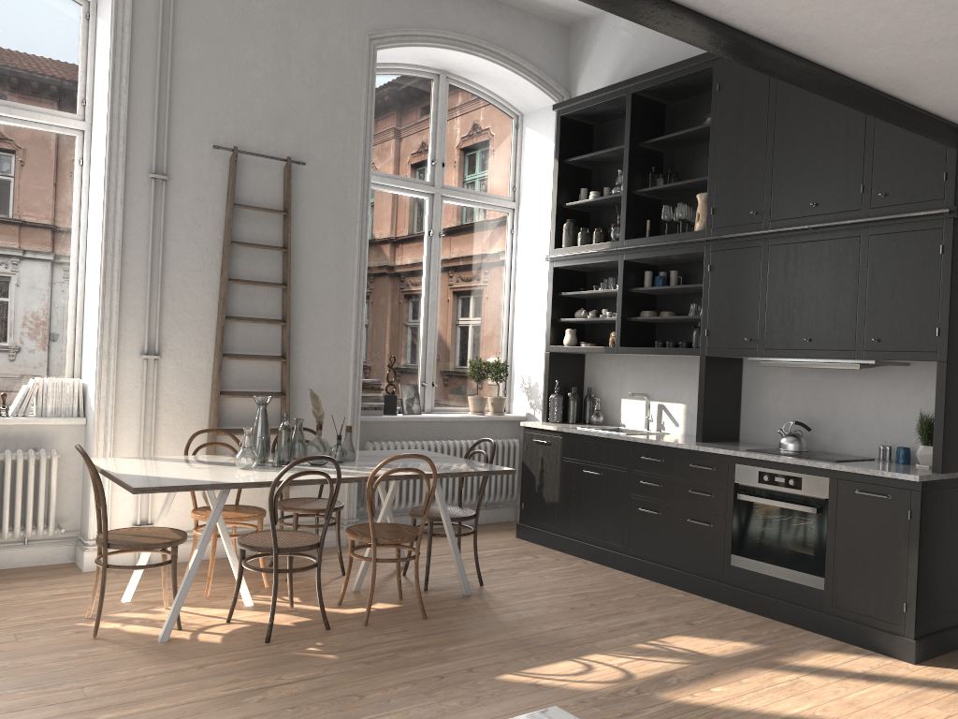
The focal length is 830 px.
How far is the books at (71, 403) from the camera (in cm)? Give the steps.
Endpoints: (69, 378), (69, 417)
True size ≈ 25.3 cm
Size in pixels = 417 − 378 = 39 px
Distance from the camera = focal length × true size ÷ size in pixels = 830 × 25.3 ÷ 39 = 538.4 cm
